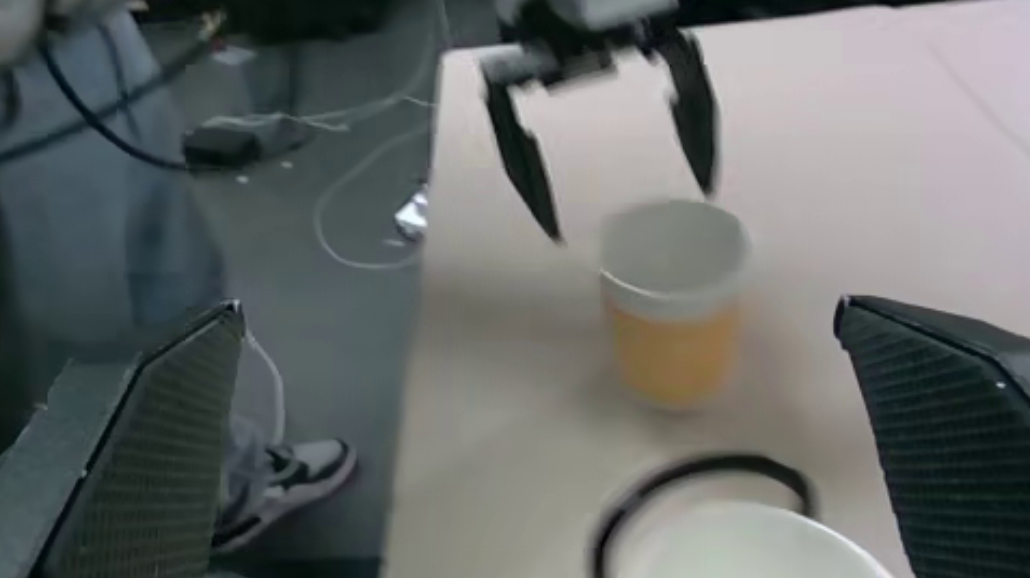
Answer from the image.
Is the cup seen at [674, 257]'s width under 3 cm?
Answer: no
What's the z-distance of the cup seen at [674, 257] from the camera?
Answer: 40.4 cm
If you measured the cup seen at [674, 257] with a tape, what would you get along its longest side?
Answer: 9.9 cm
